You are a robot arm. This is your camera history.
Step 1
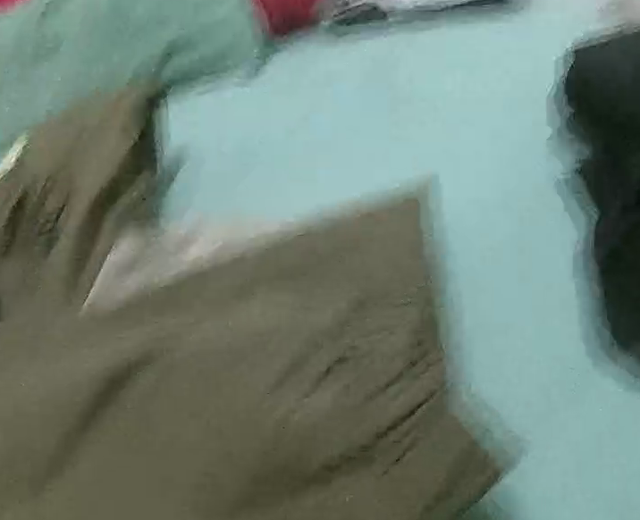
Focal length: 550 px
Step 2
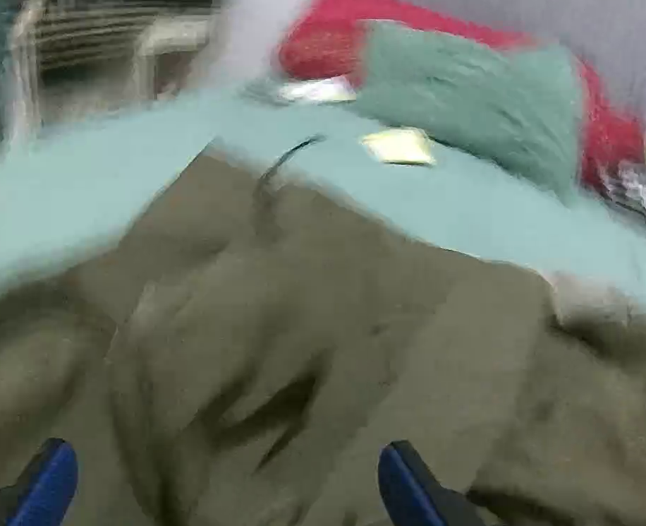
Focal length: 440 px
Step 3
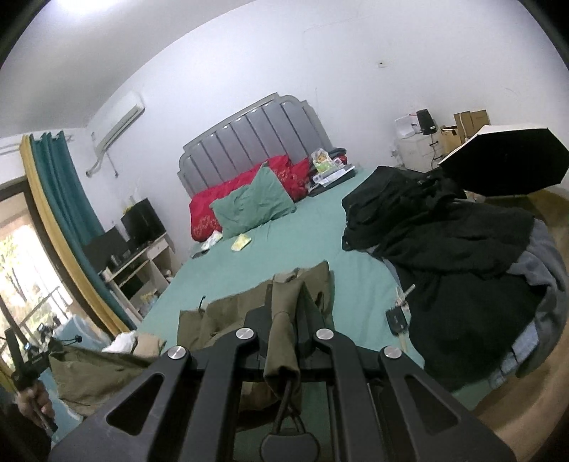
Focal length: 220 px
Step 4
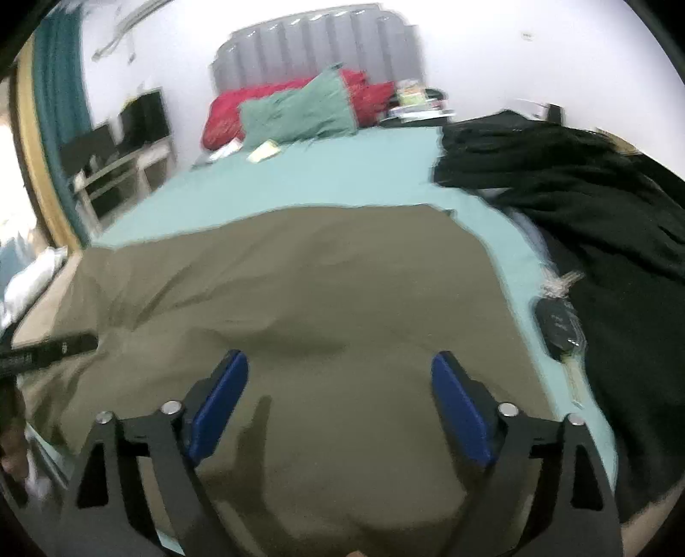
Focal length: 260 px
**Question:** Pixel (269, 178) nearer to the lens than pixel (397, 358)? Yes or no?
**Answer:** No

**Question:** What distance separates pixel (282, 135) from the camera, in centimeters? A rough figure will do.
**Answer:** 103

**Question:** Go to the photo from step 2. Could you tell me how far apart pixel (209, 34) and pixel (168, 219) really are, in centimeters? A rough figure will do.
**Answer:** 157

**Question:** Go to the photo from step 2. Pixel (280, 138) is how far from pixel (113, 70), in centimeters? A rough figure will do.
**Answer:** 126

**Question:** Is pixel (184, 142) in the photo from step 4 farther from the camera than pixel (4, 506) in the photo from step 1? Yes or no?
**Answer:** Yes

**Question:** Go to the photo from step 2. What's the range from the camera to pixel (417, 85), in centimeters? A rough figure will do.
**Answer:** 103

